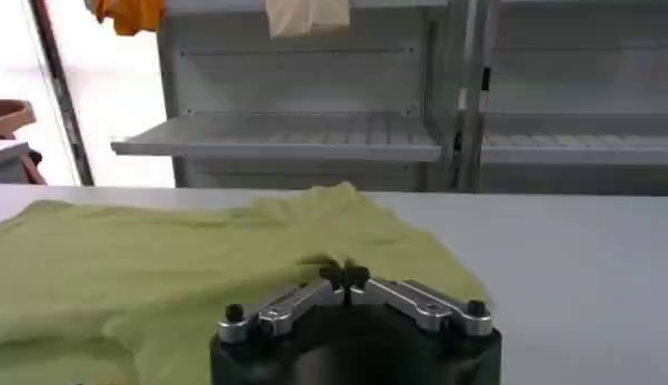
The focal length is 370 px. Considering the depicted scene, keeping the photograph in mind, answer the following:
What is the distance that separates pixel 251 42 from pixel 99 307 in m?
1.115

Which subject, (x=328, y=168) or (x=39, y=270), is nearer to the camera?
(x=39, y=270)

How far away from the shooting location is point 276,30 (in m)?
0.855

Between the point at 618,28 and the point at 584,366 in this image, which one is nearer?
the point at 584,366

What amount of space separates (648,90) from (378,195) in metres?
1.180

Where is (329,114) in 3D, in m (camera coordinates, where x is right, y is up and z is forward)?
(-0.016, 0.274, 1.295)

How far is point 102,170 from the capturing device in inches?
70.27

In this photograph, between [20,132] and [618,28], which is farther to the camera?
[20,132]

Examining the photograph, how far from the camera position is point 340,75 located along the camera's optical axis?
124.1 centimetres

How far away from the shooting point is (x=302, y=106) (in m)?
1.295

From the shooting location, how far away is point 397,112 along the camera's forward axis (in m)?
1.269

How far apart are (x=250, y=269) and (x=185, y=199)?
20.6 cm

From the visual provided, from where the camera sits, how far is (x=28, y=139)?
1.780 metres

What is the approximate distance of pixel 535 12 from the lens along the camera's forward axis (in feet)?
3.628

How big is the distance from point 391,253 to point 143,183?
1.710 m

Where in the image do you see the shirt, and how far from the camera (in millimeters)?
(173, 262), 351 millimeters

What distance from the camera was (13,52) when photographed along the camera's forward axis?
5.412ft

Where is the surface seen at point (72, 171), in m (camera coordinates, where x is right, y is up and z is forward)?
(-1.297, 0.102, 1.813)
